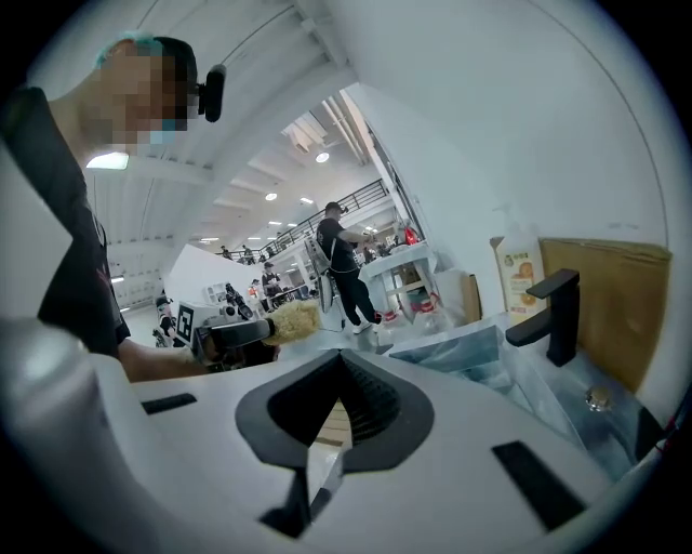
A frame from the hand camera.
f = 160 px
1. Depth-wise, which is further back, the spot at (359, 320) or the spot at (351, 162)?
the spot at (351, 162)
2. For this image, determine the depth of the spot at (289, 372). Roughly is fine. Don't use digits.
seven centimetres
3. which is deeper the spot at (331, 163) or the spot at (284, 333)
the spot at (331, 163)
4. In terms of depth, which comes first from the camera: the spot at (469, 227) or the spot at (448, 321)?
the spot at (469, 227)
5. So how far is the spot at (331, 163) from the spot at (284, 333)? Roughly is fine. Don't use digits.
six hundred ninety-eight centimetres
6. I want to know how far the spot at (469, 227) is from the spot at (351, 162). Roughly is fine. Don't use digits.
six hundred forty-one centimetres
